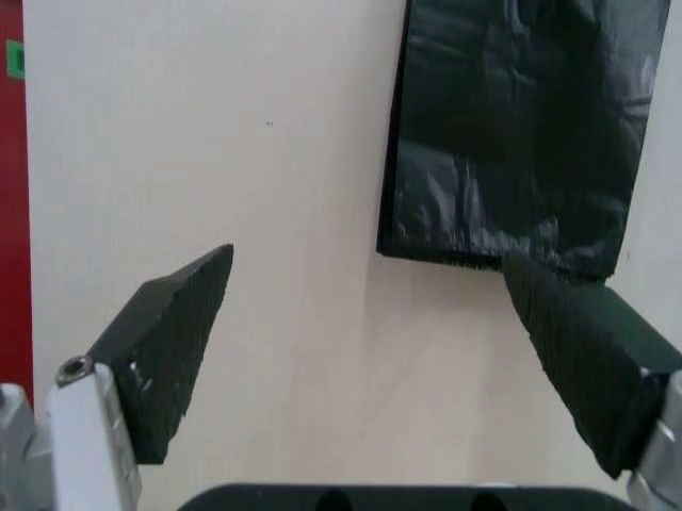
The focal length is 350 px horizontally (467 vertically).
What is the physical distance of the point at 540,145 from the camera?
0.389 metres

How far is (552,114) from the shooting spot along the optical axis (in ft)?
1.259

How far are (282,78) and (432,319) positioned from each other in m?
0.302

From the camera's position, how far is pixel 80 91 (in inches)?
15.62

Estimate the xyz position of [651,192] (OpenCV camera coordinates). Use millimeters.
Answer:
(415, -66, 455)

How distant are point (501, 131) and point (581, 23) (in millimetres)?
117

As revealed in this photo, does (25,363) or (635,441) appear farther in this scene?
(25,363)

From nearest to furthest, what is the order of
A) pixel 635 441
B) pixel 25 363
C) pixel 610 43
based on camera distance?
pixel 635 441 → pixel 610 43 → pixel 25 363

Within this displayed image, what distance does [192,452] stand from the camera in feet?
1.577

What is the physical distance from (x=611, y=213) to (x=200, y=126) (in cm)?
49.9

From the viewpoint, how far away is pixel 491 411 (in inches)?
19.61

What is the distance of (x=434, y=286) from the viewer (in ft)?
1.517

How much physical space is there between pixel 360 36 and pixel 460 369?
0.355 meters

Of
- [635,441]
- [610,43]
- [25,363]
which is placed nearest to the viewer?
[635,441]

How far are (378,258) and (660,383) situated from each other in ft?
1.259

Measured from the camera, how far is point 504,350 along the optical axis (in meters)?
0.483

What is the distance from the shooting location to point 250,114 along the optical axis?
1.354ft

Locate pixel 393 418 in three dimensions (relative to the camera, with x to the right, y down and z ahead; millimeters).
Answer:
(78, 172, 492)

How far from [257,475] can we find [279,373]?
12.4cm

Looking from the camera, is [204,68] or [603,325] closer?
[603,325]

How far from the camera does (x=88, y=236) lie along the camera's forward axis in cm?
42.4

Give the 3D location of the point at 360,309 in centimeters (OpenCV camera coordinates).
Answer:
(2.9, 5.1, 46.1)

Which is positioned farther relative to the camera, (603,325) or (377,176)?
(377,176)
